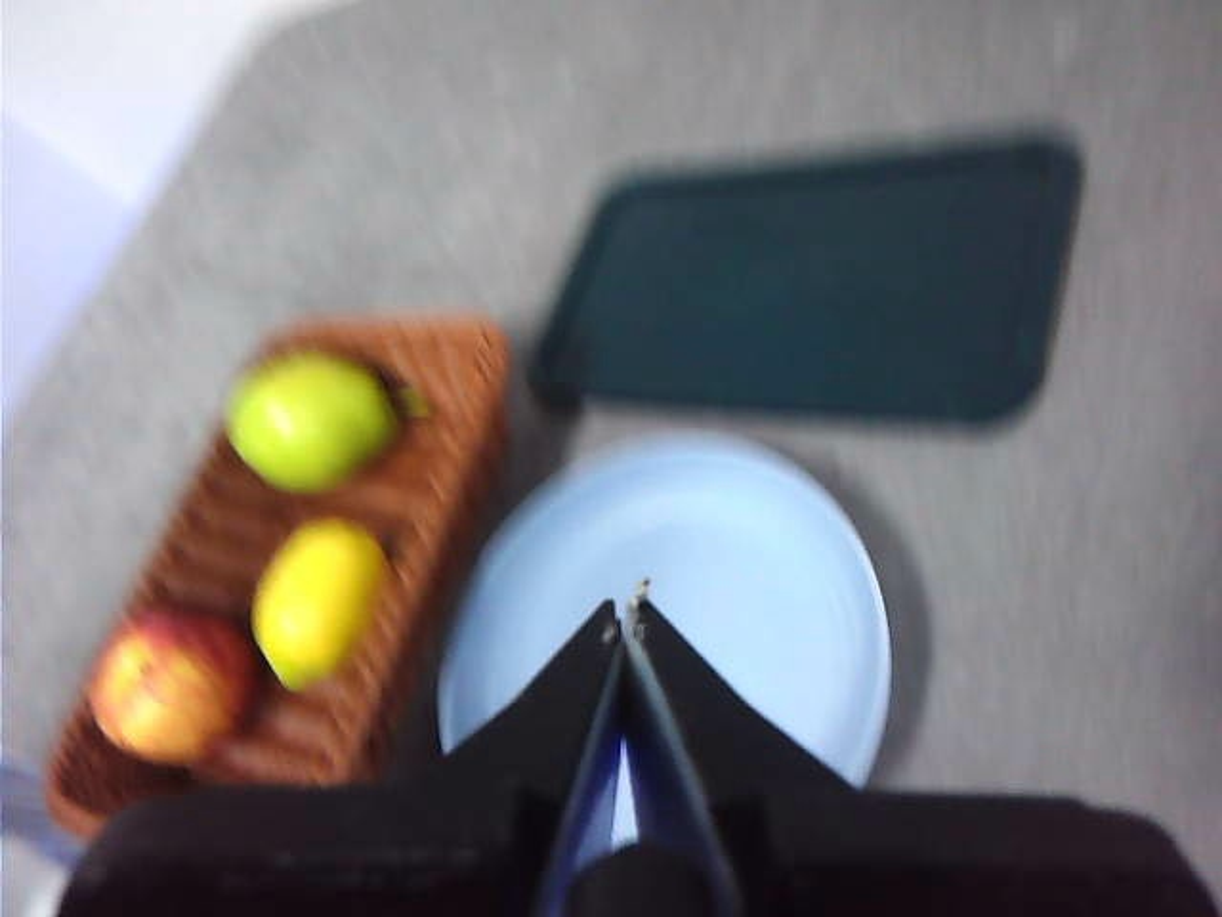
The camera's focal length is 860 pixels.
Does the green apple near x=312, y=415 have a width larger than 47 millimeters? -> Yes.
I want to know how far the light blue plate near x=753, y=558 is from the camera. Give it in mm. No need to be exact. Answer in a sentence. -> Looking through the camera, the light blue plate near x=753, y=558 is about 376 millimeters away.
